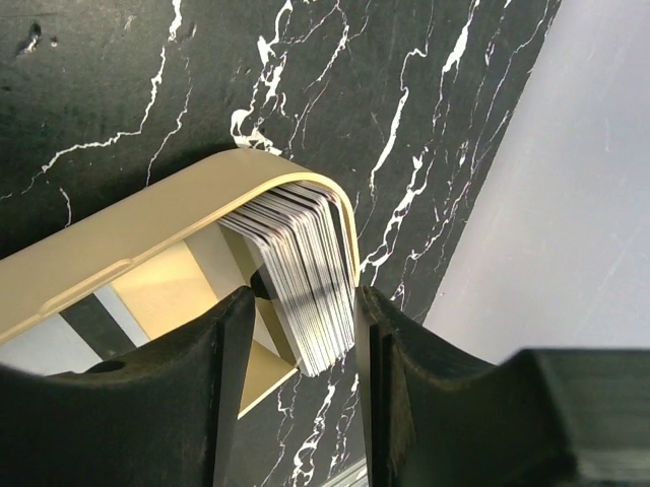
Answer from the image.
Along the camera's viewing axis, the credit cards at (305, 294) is 5.8 inches out.
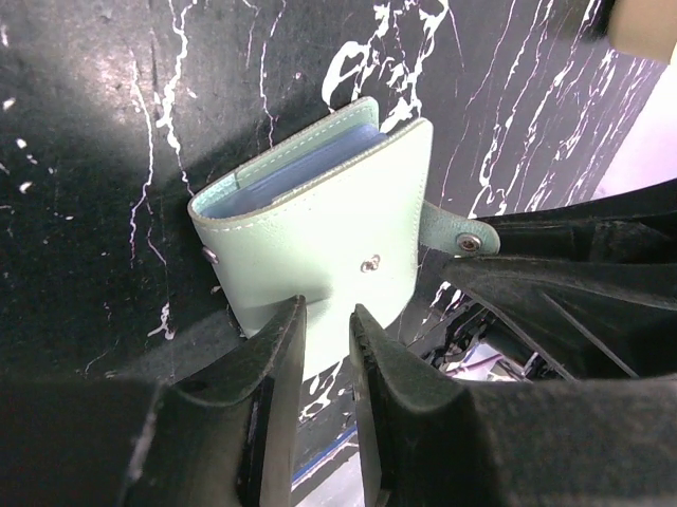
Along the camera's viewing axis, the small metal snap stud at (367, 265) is 6.1 inches out.
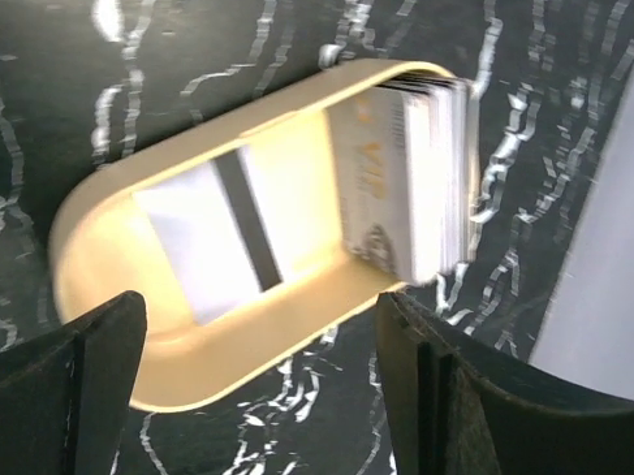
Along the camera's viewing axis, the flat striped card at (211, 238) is 9.1 inches out.
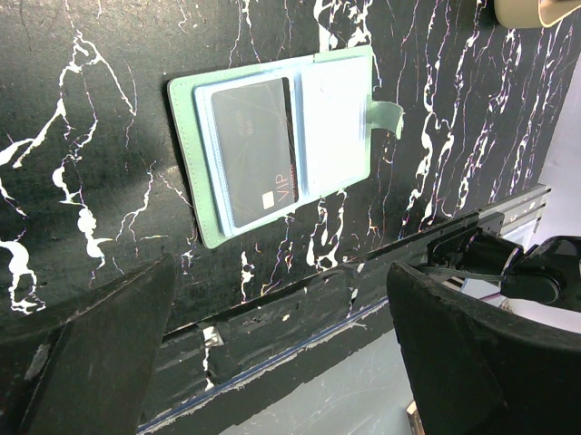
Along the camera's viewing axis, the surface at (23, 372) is 2.5 inches out.
